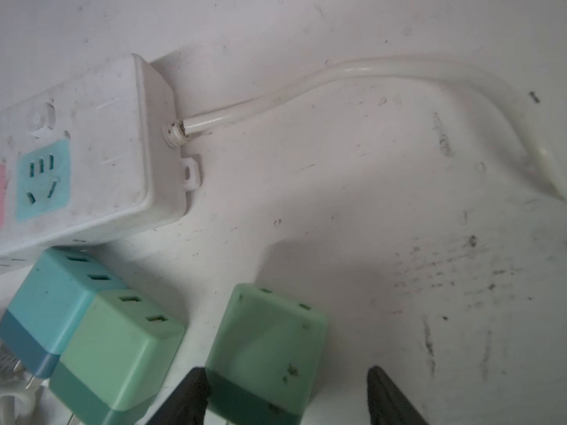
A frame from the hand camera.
- Is this statement true or false: the green plug is not to the right of the white power strip?
[1] false
[2] true
- 1
- Were the wrist camera rolled upside down about its lens axis, would the green plug show up to the right or left of the white power strip?
[1] left
[2] right
- 1
